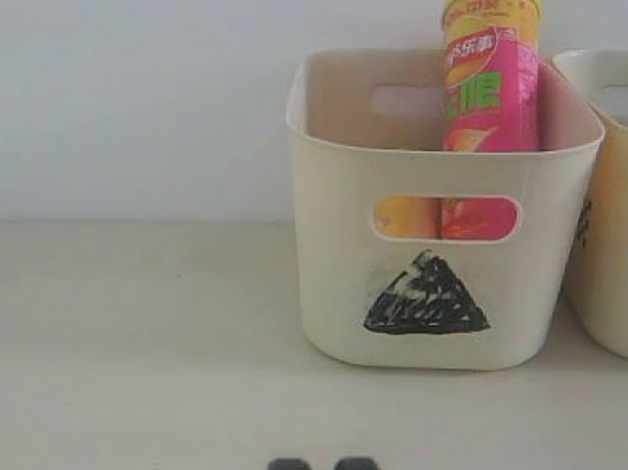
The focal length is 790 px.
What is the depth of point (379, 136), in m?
0.655
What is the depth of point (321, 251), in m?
0.461
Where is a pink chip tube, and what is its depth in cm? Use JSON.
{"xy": [491, 81], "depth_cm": 54.1}
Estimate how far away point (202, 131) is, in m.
0.668
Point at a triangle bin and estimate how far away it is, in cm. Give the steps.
Location: (332, 287)
Edge pixels: (293, 210), (580, 210)
Apparent span = 580 - 293 = 287 px
True span ~ 16.1 cm
Depth = focal length * true span / apparent span = 790 * 16.1 / 287 = 44.3 cm
